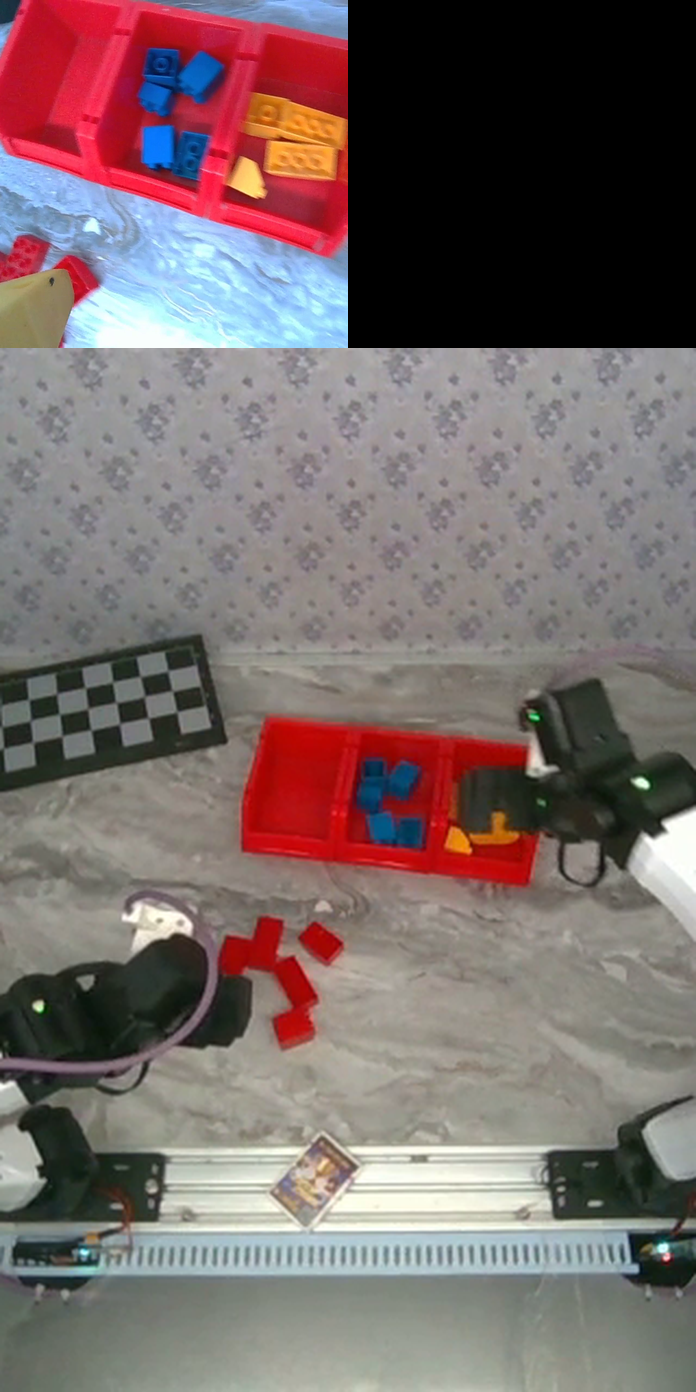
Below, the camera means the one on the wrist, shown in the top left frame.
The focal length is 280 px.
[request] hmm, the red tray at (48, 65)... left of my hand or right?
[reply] Left.
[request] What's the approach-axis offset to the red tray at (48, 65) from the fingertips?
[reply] 28.3cm.
